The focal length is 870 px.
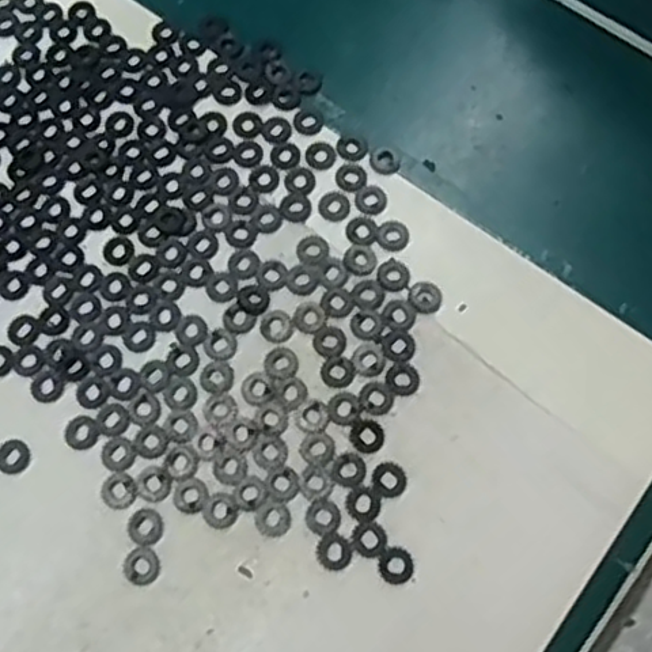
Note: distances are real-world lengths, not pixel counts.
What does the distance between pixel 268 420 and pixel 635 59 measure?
0.18m

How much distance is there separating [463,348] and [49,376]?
0.436ft

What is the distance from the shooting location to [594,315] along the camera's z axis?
0.939ft

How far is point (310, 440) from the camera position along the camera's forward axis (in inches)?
10.67

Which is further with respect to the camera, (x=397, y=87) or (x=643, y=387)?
(x=397, y=87)

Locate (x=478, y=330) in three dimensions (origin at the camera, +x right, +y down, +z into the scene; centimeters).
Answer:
(4.8, 0.1, 28.3)

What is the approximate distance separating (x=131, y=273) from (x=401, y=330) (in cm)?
9.1

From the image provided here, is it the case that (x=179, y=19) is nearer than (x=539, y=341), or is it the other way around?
(x=539, y=341)

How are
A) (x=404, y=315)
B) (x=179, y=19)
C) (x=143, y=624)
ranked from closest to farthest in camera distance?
(x=143, y=624) < (x=404, y=315) < (x=179, y=19)

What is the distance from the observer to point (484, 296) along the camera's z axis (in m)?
0.29

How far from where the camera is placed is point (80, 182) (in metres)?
0.30

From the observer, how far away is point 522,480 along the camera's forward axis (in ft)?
0.89

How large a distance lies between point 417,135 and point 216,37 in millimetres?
83

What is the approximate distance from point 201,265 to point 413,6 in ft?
0.42

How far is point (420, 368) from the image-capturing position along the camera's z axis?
0.28 metres

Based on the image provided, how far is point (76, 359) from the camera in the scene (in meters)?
0.28

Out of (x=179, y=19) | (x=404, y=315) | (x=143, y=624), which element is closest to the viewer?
(x=143, y=624)

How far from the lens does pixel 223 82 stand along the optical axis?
308mm

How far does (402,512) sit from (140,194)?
0.14 meters

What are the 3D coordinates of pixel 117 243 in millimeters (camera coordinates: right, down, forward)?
(-71, -28, 291)

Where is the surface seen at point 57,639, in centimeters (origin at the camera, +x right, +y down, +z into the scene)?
(-7.8, 9.0, 25.5)

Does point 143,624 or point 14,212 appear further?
point 14,212

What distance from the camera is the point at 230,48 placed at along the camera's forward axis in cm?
31.2
